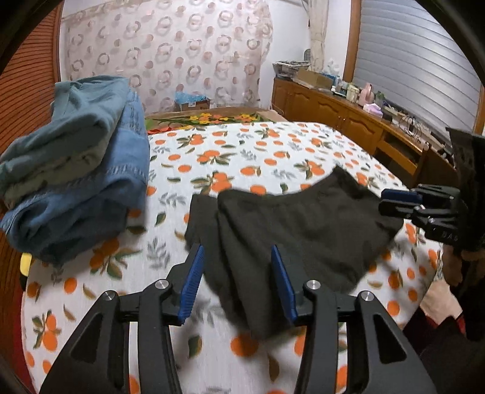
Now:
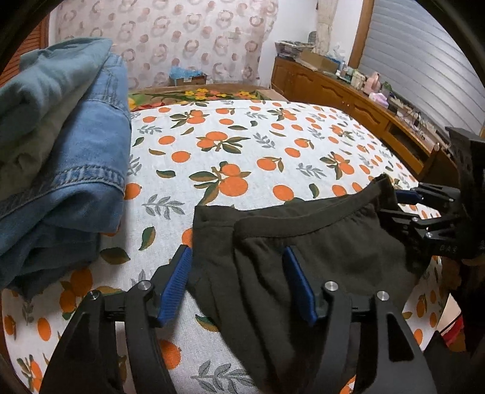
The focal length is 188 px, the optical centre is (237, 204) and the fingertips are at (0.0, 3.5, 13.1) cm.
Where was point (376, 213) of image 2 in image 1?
[331, 195]
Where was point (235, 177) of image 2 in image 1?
[223, 181]
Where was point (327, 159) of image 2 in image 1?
[300, 165]
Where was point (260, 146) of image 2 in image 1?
[244, 159]
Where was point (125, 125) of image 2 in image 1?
[146, 145]
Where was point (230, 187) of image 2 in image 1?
[219, 187]
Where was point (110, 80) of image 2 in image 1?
[132, 113]
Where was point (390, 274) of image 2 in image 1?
[346, 245]
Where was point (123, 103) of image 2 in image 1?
[143, 130]
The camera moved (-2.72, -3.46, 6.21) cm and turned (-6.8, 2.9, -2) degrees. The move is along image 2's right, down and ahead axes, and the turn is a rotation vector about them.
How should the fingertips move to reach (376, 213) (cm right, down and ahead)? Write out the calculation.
In image 1: (331, 195)
Lens distortion: too large to triangulate
Depth by eye ~ 15.0 cm
Right of the camera ~ 13.8 cm
Down from the camera ~ 0.9 cm
Offset = (right, down, depth) - fingertips = (13.8, 0.9, 15.0) - (0.0, 3.5, 13.1) = (13.8, -2.6, 1.9) cm
Between the fingers? no
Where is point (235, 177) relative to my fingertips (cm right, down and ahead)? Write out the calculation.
In image 1: (223, 181)
Lens distortion: small
Without the rotation = (223, 181) rotated by (6.8, -2.9, 2) degrees = (214, 157)
Disparity in x = 214 - 235 = -21 px
Pixels from centre = 214 - 237 = -23 px
Depth = (focal length * move right - pixels from centre * move ahead) / disparity = (188 * (-2.72) - (-23) * 6.21) / (-21) = (-511.36 - (-142.83)) / (-21) = -368.53 / (-21) = 17.5 cm
Right of the camera = (x - centre x) * depth / focal length = (235 - 237) * 17.5 / 188 = -0.2 cm
Down from the camera = (y - centre y) * depth / focal length = (177 - 204) * 17.5 / 188 = -2.5 cm
Offset = (right, down, depth) - fingertips = (-0.2, -2.5, 17.5) - (0.0, 3.5, 13.1) = (-0.2, -6.0, 4.4) cm
Between the fingers? no
